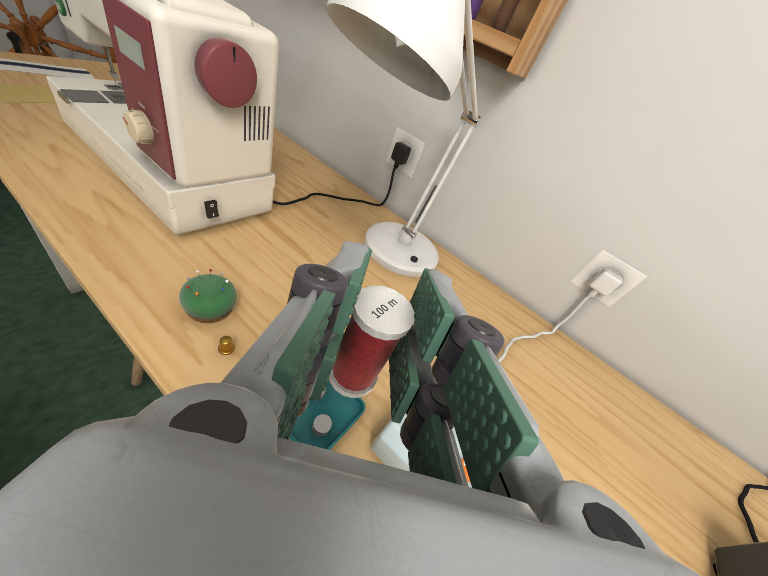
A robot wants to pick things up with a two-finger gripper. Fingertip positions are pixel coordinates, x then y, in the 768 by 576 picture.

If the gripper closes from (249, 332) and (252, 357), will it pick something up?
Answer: No

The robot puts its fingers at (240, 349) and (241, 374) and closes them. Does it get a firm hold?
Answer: No

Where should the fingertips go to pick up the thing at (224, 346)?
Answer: [[198, 359], [251, 337]]

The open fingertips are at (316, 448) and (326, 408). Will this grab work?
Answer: Yes

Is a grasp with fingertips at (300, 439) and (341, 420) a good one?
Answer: Yes

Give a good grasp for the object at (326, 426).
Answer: [[305, 419], [337, 434]]

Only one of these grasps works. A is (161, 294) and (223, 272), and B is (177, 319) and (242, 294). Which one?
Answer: B

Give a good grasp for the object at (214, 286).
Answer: [[170, 306], [244, 298]]

